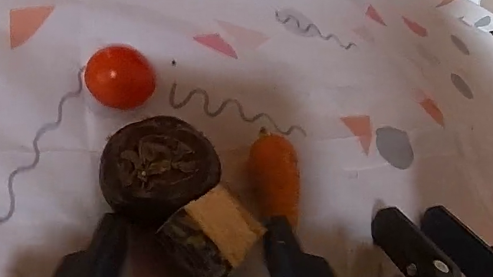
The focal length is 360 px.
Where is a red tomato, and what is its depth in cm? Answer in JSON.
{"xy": [120, 76], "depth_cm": 14.5}
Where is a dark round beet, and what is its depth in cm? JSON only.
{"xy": [160, 167], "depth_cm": 11.9}
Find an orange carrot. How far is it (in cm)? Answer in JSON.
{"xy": [276, 173], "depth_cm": 14.0}
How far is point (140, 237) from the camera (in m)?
0.12
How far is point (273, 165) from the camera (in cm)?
14.1
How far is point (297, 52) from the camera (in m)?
0.22
